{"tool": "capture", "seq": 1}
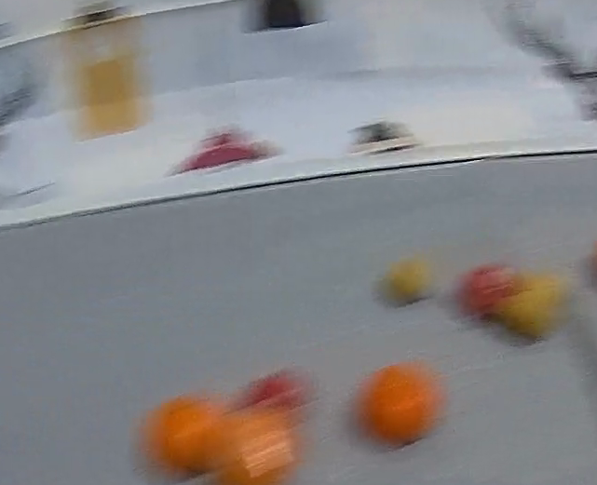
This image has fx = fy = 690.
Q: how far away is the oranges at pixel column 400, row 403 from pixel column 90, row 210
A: approx. 37.5 cm
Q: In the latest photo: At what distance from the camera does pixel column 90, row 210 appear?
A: approx. 59.9 cm
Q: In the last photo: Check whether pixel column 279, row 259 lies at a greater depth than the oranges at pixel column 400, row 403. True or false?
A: true
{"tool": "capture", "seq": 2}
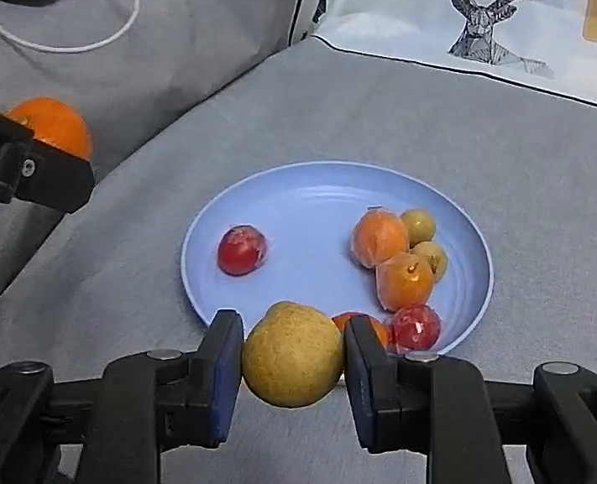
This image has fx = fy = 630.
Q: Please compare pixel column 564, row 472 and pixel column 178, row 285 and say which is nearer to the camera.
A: pixel column 564, row 472
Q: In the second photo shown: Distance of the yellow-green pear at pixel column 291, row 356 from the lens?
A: approx. 12.8 cm
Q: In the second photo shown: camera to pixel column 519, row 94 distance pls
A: approx. 60.2 cm
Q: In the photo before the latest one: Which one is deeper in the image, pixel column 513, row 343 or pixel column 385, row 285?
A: pixel column 385, row 285
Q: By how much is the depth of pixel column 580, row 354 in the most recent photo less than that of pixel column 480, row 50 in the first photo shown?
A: 28.5 cm
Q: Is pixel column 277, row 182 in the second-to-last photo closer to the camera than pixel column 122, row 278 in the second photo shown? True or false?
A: false
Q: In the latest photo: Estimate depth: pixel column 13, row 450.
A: approx. 7.1 cm
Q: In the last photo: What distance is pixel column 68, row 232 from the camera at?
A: approx. 39.1 cm
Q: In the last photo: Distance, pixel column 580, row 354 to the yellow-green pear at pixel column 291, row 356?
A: approx. 29.3 cm
